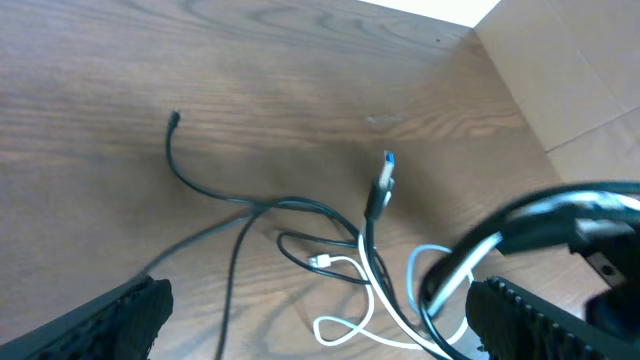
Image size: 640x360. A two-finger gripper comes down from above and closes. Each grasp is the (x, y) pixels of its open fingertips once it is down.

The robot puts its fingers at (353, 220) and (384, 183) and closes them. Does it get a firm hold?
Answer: No

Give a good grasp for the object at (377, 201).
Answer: [[361, 293], [379, 262]]

